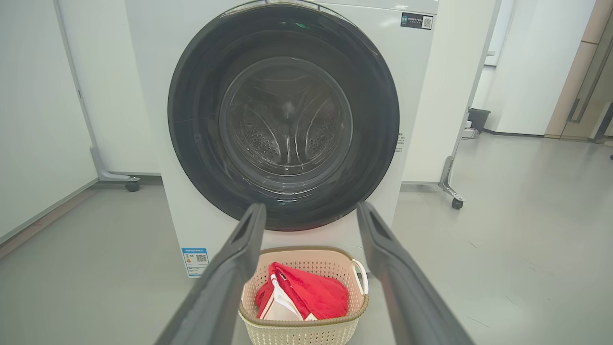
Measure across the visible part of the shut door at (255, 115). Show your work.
Actual size ≈ 47.1 cm
Opposite edges: (167, 115), (399, 115)
Size in the image = 399 - 167 = 232 px
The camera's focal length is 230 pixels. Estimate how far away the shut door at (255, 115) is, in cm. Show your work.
Distance = focal length * actual size / size in the image = 230 * 47.1 / 232 = 46.7 cm
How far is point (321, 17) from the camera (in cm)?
40.2
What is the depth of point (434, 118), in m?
1.109
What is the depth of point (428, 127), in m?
1.129
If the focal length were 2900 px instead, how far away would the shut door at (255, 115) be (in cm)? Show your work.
Distance = focal length * actual size / size in the image = 2900 * 47.1 / 232 = 588.8 cm
